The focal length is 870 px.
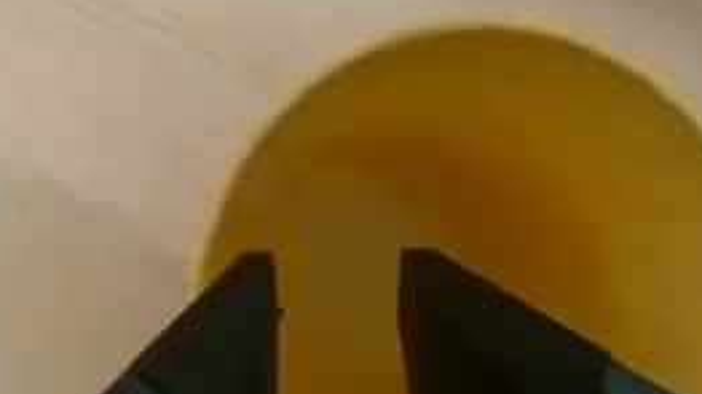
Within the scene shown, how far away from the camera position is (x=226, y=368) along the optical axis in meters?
0.074

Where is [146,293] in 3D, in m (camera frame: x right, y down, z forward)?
(-0.050, 0.023, 0.210)

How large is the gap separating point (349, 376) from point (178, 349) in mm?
134

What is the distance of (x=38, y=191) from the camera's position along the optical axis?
20.7cm

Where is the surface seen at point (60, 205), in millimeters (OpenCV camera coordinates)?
(-71, 2, 208)

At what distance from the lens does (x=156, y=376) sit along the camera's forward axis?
0.072 meters

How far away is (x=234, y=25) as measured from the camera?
217 mm

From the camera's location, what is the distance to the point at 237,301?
0.295 ft

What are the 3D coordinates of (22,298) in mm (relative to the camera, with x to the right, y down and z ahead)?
(-79, 25, 205)

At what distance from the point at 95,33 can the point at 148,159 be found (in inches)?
1.35

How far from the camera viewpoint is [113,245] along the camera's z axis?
209 millimetres

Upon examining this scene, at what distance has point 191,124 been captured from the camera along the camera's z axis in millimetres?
214

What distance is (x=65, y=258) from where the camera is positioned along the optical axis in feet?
0.680

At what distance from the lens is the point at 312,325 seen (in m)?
0.207

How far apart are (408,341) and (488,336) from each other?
2.3 centimetres

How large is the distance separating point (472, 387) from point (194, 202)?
139 millimetres
